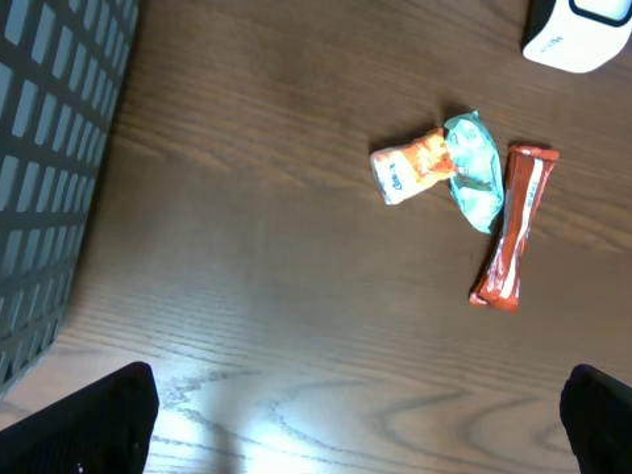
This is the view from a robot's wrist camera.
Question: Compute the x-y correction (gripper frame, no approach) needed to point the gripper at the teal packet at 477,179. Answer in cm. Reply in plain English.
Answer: Aligning the claw with the teal packet at 477,179 in the gripper's own frame takes 11.7 cm to the right and 5.8 cm down.

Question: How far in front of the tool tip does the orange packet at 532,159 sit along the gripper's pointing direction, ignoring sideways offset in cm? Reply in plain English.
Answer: The forward offset of the orange packet at 532,159 from the gripper's fingertips along the gripper's axis is 36.7 cm.

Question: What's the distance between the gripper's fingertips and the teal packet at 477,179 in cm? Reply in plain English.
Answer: The separation between the fingertips and the teal packet at 477,179 measures 34.8 cm.

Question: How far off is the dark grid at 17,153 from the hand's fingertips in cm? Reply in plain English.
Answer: The distance separating the dark grid at 17,153 from the fingertips is 20.6 cm.

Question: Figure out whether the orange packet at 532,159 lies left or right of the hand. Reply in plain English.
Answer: To reach the orange packet at 532,159, the hand has to go right.

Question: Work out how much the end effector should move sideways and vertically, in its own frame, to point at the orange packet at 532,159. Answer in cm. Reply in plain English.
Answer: The alignment correction needed for the orange packet at 532,159 in the tool frame is 18.5 cm to the right and 5.1 cm down.

